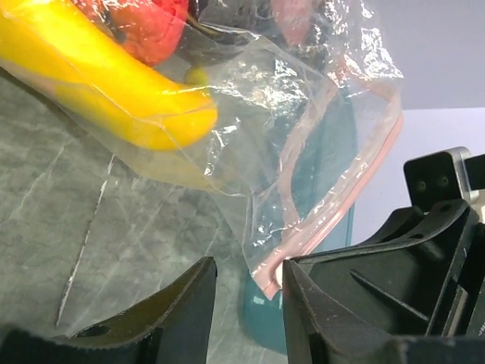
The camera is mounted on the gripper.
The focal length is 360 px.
State whether the yellow banana at pixel (x=43, y=41) appears left or right of the gripper. left
